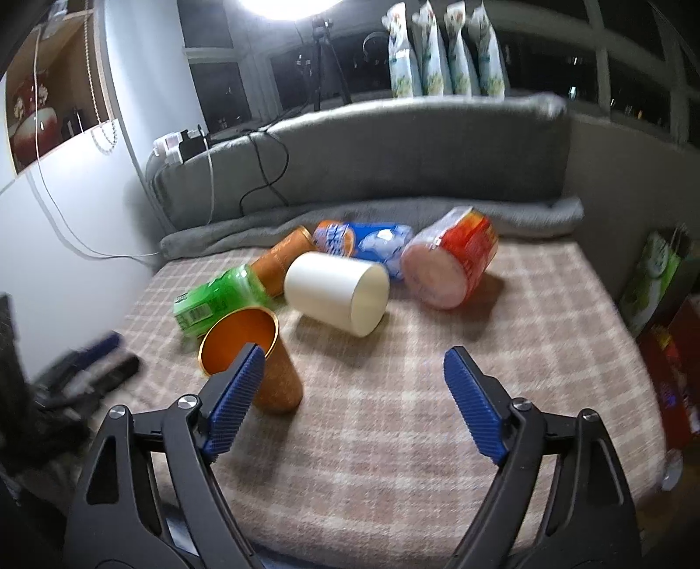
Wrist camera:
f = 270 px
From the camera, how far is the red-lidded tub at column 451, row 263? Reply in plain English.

Roughly 23.5 cm.

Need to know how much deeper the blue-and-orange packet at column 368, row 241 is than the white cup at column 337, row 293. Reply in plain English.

I'd say 6.6 cm.

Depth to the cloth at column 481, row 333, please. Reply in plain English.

24.6 cm.

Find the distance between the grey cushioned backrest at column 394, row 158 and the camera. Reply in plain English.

The camera is 37.5 cm from the grey cushioned backrest at column 394, row 158.

